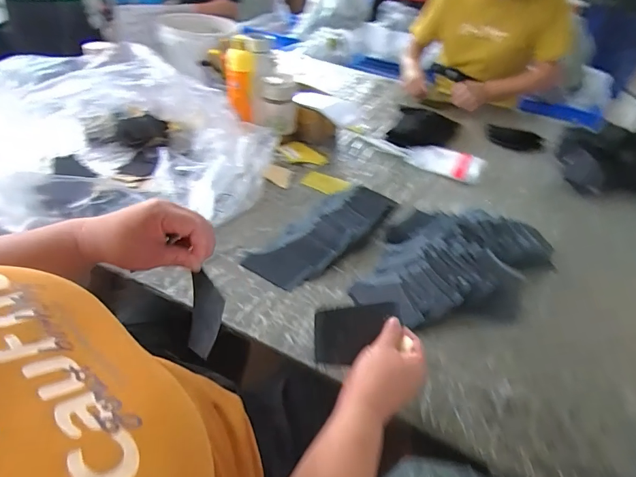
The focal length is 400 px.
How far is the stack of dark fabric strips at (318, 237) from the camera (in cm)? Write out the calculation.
Endpoints: (264, 278), (382, 194)
Actual size ≈ 26.2 cm
Size in the image = √((382 − 264)² + (278 − 194)²) = 145 px
Distance from the camera = focal length × actual size / size in the image = 400 × 26.2 / 145 = 72.3 cm
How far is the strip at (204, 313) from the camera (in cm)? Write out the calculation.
Endpoints: (206, 273), (202, 359)
Actual size ≈ 8.4 cm
Size in the image = √((206 − 202)² + (359 − 273)²) = 86 px
Distance from the camera = focal length × actual size / size in the image = 400 × 8.4 / 86 = 39.1 cm
